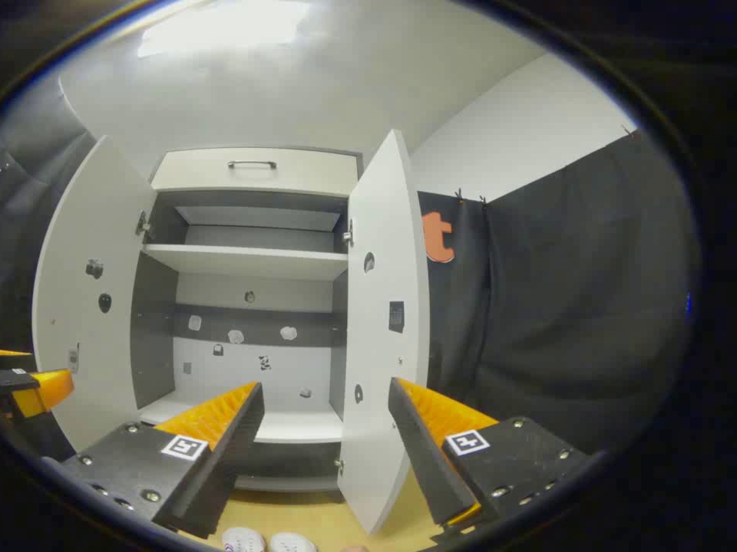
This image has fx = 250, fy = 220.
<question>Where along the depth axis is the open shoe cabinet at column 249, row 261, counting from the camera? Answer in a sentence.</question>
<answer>It's 52.0 centimetres away.</answer>
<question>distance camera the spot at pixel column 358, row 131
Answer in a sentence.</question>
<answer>I'd estimate 189.6 centimetres.</answer>
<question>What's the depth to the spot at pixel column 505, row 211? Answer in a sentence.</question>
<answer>It's 100.0 centimetres away.</answer>
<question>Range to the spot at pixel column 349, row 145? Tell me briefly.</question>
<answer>208.8 centimetres from the camera.</answer>
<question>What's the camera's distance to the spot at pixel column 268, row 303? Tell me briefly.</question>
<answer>About 68.9 centimetres.</answer>
